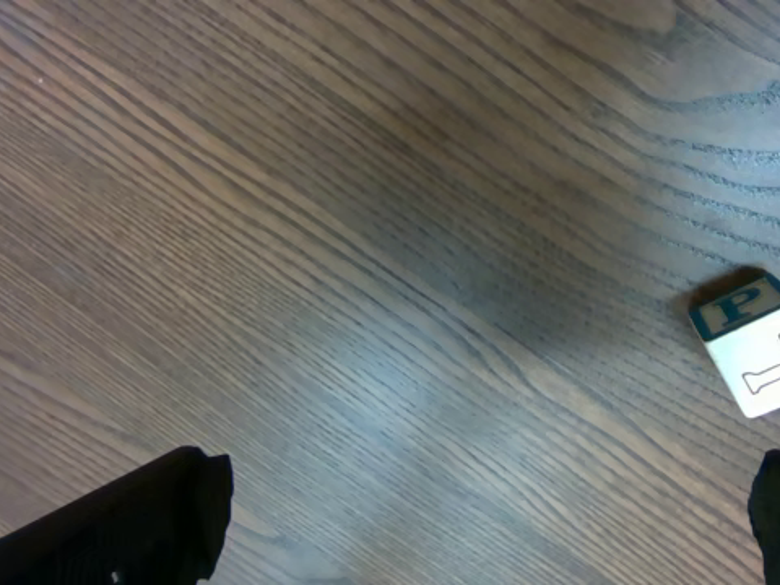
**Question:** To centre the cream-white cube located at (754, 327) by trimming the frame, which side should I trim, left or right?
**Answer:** left

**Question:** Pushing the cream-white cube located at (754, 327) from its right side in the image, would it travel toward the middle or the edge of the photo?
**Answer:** the middle

